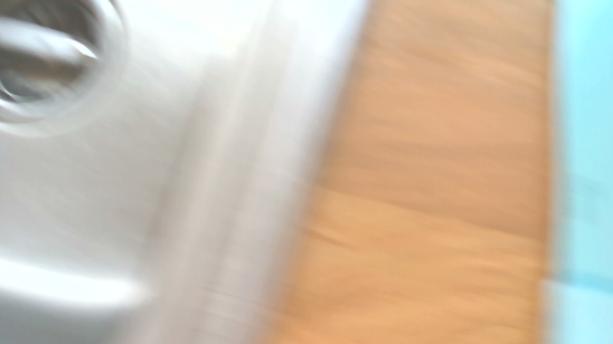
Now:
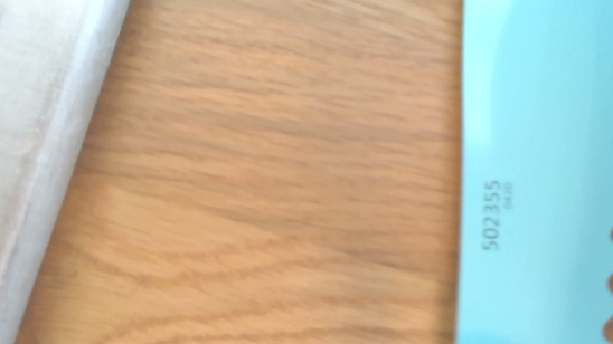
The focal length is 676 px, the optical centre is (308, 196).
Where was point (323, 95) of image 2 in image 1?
[455, 126]
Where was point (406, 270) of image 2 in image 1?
[508, 233]
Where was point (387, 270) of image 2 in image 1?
[496, 233]
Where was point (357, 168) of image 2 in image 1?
[477, 170]
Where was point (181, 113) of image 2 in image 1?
[369, 139]
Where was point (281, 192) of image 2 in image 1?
[430, 186]
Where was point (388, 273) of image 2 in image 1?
[496, 234]
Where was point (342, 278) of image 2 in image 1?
[468, 237]
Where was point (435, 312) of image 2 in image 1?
[526, 258]
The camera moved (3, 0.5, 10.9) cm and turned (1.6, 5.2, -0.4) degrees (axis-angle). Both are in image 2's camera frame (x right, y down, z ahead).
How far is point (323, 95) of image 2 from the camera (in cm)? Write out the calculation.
Same point in image 1: (455, 126)
Lens distortion: small
Without the rotation = (455, 126) rotated by (-1.6, -5.2, 0.4) degrees = (392, 147)
Disparity in x = 392 - 323 = 69 px
Pixels from centre = 392 - 308 = 84 px
Depth = (focal length * move right - pixels from centre * move ahead) / disparity = (676 * 3 - 84 * 10.9) / 69 = (2028 - 915.6) / 69 = 1112.4 / 69 = 16.1 cm
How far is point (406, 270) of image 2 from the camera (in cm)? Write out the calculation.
Same point in image 1: (508, 233)
Lens distortion: small
Without the rotation = (508, 233) rotated by (-1.6, -5.2, 0.4) degrees = (443, 252)
Disparity in x = 443 - 406 = 37 px
Pixels from centre = 443 - 308 = 135 px
Depth = (focal length * move right - pixels from centre * move ahead) / disparity = (676 * 3 - 135 * 10.9) / 37 = (2028 - 1471.5) / 37 = 556.5 / 37 = 15.0 cm
